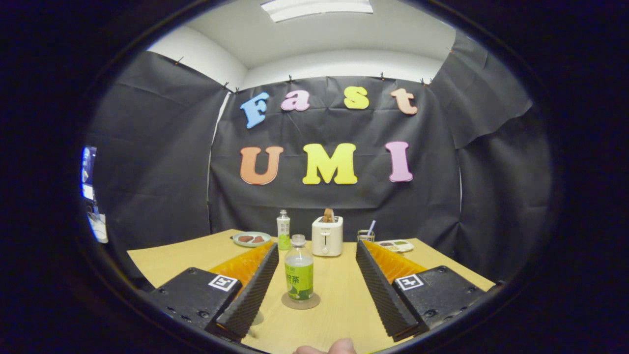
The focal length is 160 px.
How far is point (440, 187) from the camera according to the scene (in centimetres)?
73.0

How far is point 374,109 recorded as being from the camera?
94.0cm

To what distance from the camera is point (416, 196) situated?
2.572 ft

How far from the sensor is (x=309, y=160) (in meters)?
0.962

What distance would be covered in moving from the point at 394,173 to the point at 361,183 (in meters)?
0.207

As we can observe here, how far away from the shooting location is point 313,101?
1.015 m

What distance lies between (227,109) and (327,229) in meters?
1.439

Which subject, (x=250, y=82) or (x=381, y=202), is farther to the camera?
(x=250, y=82)

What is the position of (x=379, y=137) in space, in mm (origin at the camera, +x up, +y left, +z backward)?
(300, -375, -898)

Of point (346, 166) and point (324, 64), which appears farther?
point (324, 64)

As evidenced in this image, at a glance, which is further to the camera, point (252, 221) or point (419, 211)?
point (252, 221)

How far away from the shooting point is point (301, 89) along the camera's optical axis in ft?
3.484

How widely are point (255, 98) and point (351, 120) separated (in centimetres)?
86.4

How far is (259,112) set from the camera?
3.571 ft

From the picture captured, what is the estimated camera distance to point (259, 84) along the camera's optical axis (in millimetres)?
1281

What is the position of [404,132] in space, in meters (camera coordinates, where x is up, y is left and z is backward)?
(0.350, -0.542, -0.853)

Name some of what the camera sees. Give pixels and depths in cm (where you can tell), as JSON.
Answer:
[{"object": "worktop", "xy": [186, 260]}, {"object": "toaster", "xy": [327, 236], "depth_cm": 58.7}, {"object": "bottle", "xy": [300, 269], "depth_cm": 27.1}]

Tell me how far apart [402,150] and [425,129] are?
263 mm
